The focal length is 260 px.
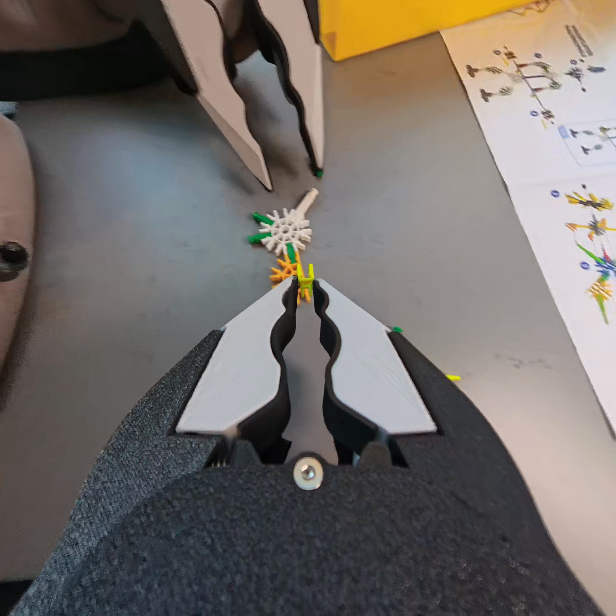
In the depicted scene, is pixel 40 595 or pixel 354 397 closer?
pixel 40 595

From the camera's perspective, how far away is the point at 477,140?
0.221 m

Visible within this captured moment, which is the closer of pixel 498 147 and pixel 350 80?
pixel 498 147

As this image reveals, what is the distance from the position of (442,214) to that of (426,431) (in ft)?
0.617

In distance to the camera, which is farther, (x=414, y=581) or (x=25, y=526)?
(x=25, y=526)

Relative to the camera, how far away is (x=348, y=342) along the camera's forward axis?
0.299 feet

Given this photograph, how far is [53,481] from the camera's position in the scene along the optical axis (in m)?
0.152

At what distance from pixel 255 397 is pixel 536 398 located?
0.617 ft

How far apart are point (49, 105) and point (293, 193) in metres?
0.236

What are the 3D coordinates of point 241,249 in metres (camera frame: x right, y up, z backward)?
(-0.050, 0.044, -0.193)

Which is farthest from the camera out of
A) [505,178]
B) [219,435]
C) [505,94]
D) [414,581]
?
[505,94]

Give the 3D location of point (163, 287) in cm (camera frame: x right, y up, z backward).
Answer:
(-10.3, 1.5, -18.5)

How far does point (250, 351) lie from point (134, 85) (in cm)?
29.5

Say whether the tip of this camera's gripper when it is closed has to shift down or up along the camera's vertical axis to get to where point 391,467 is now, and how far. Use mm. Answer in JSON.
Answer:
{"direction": "down", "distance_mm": 47}

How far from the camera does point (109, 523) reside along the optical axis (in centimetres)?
4.8

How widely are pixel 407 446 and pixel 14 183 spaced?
0.286m

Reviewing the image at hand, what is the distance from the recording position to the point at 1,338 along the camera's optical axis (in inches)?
6.31

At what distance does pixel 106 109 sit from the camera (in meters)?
0.228

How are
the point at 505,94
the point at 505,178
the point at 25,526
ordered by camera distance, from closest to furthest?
the point at 25,526, the point at 505,178, the point at 505,94

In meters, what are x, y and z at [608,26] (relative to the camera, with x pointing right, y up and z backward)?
(0.291, 0.273, -0.250)

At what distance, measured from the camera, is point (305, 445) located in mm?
157

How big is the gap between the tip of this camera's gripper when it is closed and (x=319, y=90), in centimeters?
12.6

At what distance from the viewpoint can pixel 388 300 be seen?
0.599 ft

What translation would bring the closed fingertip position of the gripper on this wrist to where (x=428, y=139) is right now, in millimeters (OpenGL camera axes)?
(103, 130, -68)

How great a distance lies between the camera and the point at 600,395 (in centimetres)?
16.5

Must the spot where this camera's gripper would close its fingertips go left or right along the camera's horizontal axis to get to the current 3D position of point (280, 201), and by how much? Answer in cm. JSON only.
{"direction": "left", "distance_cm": 2.1}

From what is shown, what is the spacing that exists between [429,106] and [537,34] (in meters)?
0.152
